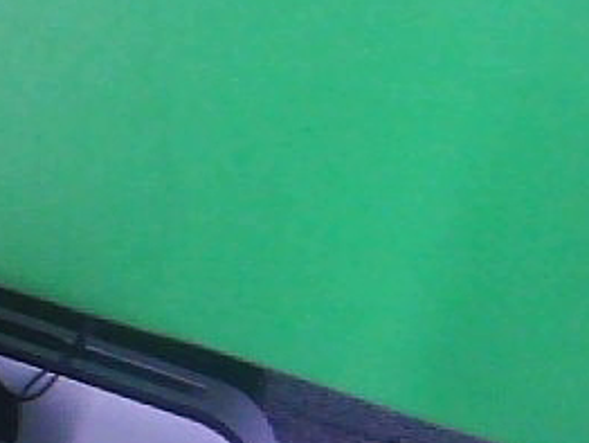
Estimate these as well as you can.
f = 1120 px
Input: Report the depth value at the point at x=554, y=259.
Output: approx. 12.7 inches
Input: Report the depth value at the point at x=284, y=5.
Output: approx. 12.8 inches
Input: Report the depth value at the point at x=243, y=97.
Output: approx. 12.9 inches
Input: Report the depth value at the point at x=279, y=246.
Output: approx. 13.0 inches
